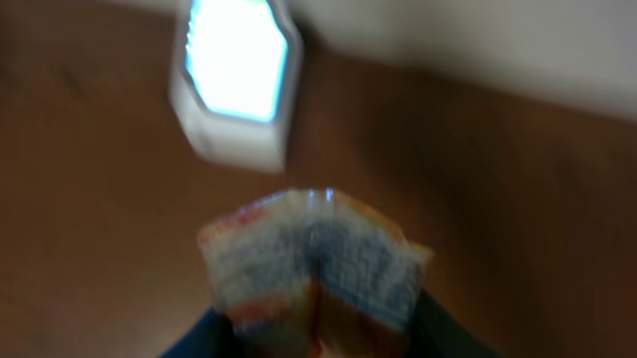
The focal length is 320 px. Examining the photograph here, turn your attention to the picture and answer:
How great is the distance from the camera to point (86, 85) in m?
0.323

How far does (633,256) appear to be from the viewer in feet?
1.089

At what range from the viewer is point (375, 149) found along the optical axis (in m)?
0.332

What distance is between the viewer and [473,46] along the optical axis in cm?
34.4

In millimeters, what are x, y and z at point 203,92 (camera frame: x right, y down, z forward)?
(-91, -69, 261)

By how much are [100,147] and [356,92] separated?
0.263m

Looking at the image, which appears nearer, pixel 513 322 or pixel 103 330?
pixel 103 330

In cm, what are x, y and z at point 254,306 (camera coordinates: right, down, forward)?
(-1.3, 2.8, 6.9)

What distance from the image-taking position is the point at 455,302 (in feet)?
1.021

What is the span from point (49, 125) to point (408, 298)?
382mm

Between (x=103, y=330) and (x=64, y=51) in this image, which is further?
(x=64, y=51)

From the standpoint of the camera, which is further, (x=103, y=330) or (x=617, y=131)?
(x=617, y=131)

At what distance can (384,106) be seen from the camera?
1.117ft

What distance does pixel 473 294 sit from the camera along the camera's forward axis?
314 mm

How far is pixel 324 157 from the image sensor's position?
1.075ft

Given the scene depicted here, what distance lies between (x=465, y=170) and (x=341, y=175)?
0.130 m

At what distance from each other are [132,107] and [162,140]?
0.046 m

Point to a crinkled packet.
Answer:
(313,253)
